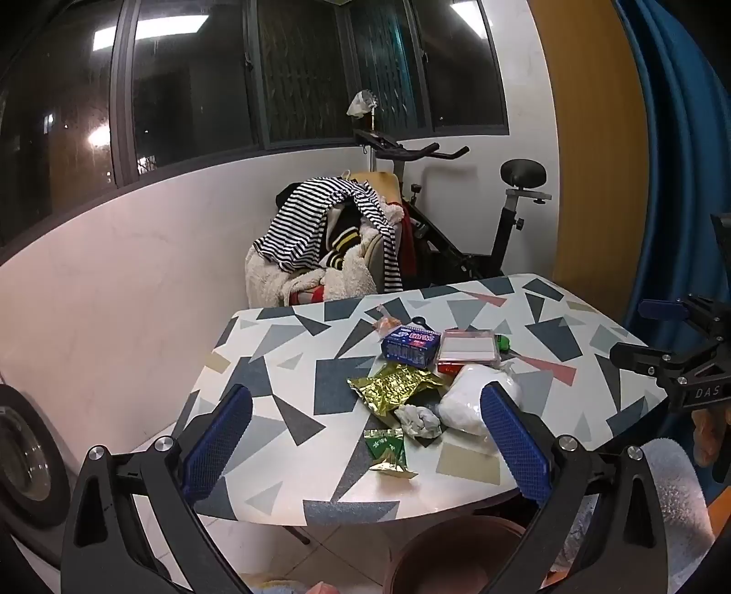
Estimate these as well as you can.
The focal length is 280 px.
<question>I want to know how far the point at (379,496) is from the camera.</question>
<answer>approximately 0.288 m</answer>
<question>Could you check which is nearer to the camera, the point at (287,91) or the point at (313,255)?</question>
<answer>the point at (313,255)</answer>
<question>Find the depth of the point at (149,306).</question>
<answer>approximately 0.887 m</answer>
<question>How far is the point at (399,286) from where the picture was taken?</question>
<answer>approximately 1.018 m</answer>
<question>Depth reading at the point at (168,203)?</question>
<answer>approximately 0.862 m</answer>
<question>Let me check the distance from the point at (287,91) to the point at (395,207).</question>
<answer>approximately 1.145 m</answer>
